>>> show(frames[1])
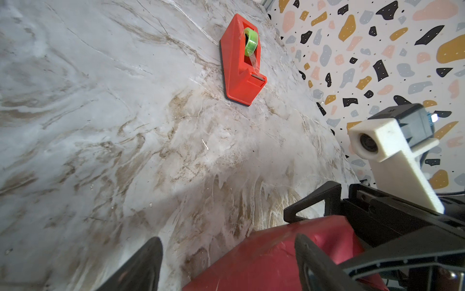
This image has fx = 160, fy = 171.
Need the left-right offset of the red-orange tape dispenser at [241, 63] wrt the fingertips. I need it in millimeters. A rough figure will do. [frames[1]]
right: 27

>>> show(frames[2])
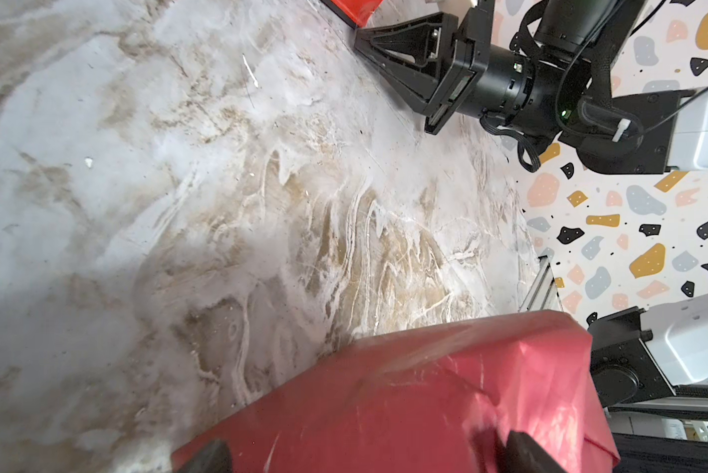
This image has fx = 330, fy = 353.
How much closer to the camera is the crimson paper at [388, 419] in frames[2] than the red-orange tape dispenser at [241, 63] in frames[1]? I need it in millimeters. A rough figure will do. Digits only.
205

